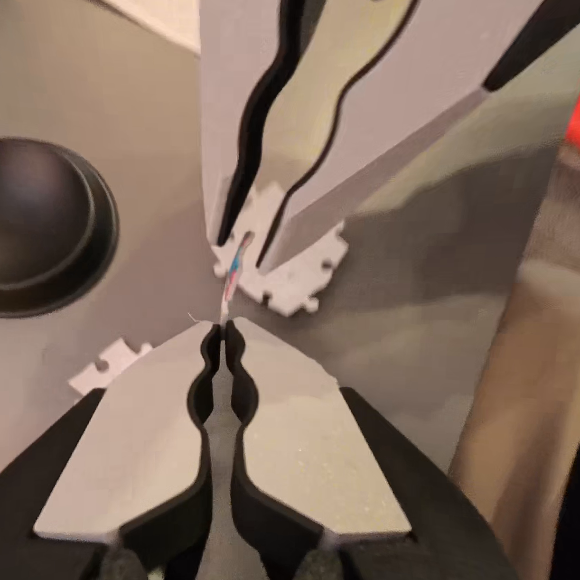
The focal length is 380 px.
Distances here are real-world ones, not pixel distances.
(1) What's the spatial distance between the point at (x=94, y=285) and the point at (x=16, y=262)? Reply in plain English.
Solution: Going straight from the point at (x=94, y=285) to the point at (x=16, y=262) covers 3.3 cm.
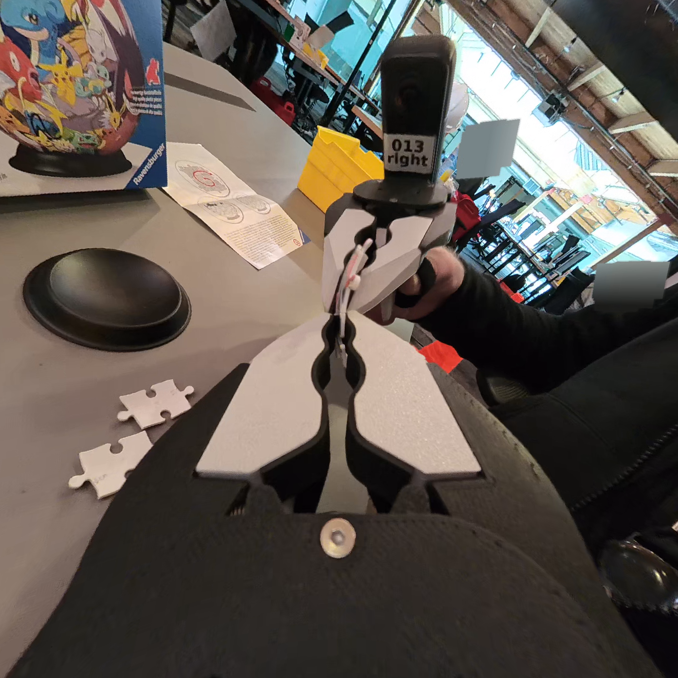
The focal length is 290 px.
(2) What's the spatial distance between the puzzle box at (x=79, y=88) and the paper leaflet at (x=234, y=211)? Reply in plain English.
Solution: Going straight from the puzzle box at (x=79, y=88) to the paper leaflet at (x=234, y=211) covers 16.5 cm.
